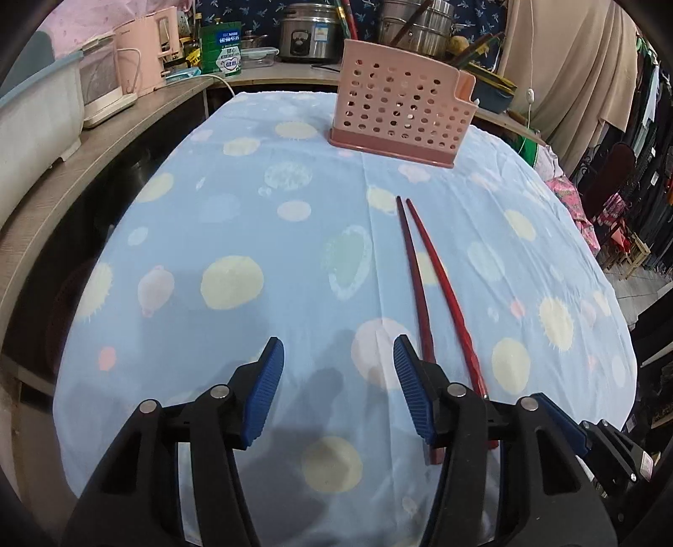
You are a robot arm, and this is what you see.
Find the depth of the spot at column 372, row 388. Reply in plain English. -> Seen from the camera, the spot at column 372, row 388 lies at a depth of 14.4 cm.
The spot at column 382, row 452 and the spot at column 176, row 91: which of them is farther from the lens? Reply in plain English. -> Of the spot at column 382, row 452 and the spot at column 176, row 91, the more distant from the viewpoint is the spot at column 176, row 91.
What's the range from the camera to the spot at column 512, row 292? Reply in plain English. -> From the viewpoint of this photo, the spot at column 512, row 292 is 20.3 cm away.
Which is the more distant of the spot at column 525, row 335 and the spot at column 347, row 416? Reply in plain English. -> In this photo, of the spot at column 525, row 335 and the spot at column 347, row 416, the more distant one is the spot at column 525, row 335.
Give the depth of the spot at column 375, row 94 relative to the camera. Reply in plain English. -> The depth of the spot at column 375, row 94 is 25.1 cm.
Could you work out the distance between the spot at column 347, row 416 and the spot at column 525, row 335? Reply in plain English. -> The actual distance between the spot at column 347, row 416 and the spot at column 525, row 335 is close to 16.6 cm.
